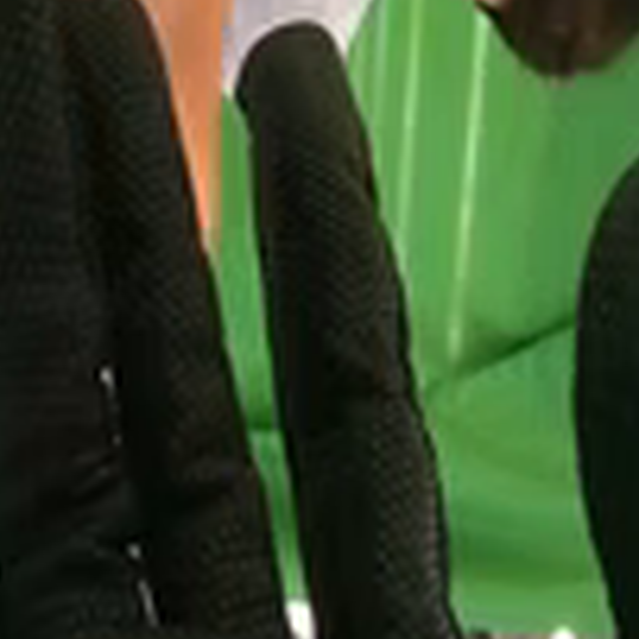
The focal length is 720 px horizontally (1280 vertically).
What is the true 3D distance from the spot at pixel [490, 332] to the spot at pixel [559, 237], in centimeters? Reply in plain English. Measured in 3D, the distance from the spot at pixel [490, 332] to the spot at pixel [559, 237] is 19.1 cm.
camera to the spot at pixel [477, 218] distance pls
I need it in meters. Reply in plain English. The z-distance from the camera to the spot at pixel [477, 218] is 1.730 m.
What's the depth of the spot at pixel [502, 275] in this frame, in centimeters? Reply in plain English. Looking through the camera, the spot at pixel [502, 275] is about 176.9 cm away.
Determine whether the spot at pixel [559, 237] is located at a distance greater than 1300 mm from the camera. yes
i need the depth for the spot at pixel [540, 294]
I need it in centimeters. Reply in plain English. Seen from the camera, the spot at pixel [540, 294] lies at a depth of 178.9 cm.
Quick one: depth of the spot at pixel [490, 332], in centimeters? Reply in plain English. Seen from the camera, the spot at pixel [490, 332] lies at a depth of 179.7 cm.
